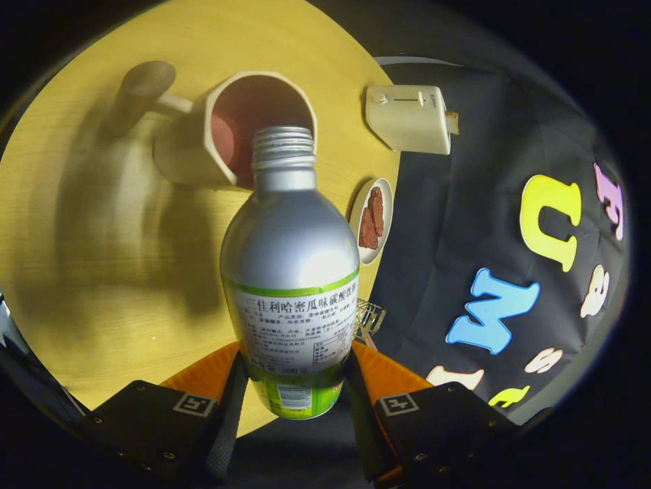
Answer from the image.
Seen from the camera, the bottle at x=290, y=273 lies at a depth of 0.075 metres.
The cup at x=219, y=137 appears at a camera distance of 0.179 metres.
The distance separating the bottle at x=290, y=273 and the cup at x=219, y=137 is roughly 0.189 metres.
